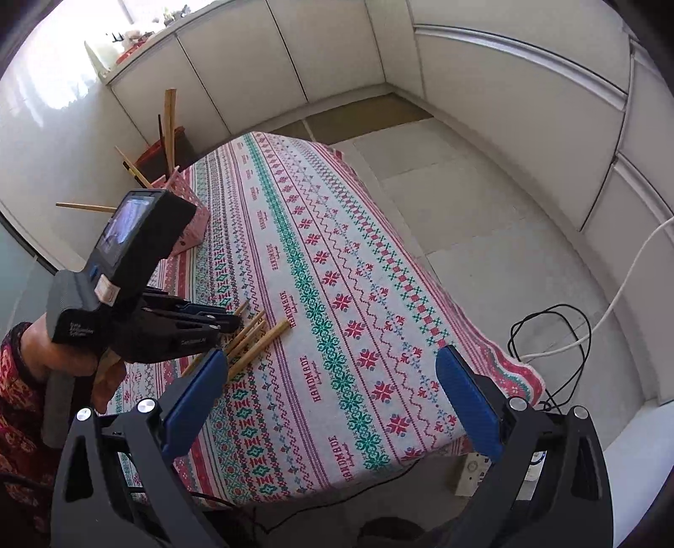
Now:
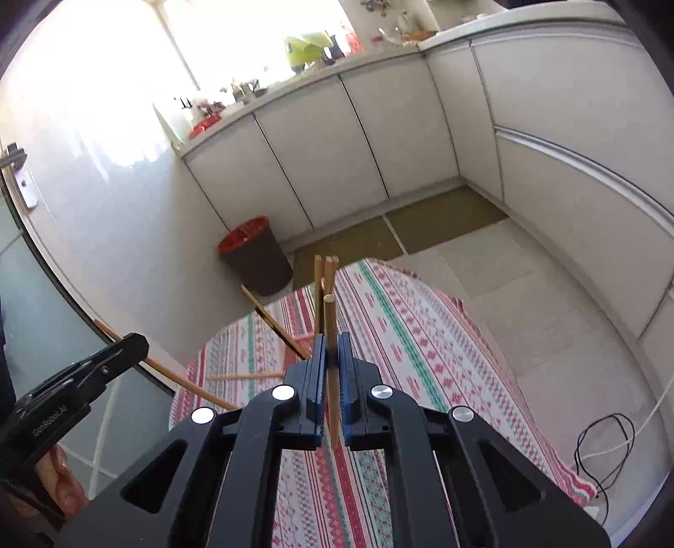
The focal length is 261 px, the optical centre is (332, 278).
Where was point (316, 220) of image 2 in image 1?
[233, 128]
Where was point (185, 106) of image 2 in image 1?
[117, 39]
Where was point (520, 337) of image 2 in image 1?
[433, 215]
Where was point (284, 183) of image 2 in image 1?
[202, 93]
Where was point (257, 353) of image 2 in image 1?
hidden
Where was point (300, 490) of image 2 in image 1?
hidden
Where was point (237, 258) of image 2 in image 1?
[153, 167]
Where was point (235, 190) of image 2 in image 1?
[156, 106]
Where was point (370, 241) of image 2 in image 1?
hidden
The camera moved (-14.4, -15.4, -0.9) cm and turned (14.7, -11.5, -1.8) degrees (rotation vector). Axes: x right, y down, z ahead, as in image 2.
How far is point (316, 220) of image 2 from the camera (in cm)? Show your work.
Same point in image 1: (233, 128)
Lens distortion: too large to triangulate
Estimated depth ≈ 126.6 cm
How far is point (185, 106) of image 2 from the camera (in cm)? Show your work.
Same point in image 1: (117, 39)
Lens distortion: too large to triangulate
Estimated depth ≈ 107.8 cm
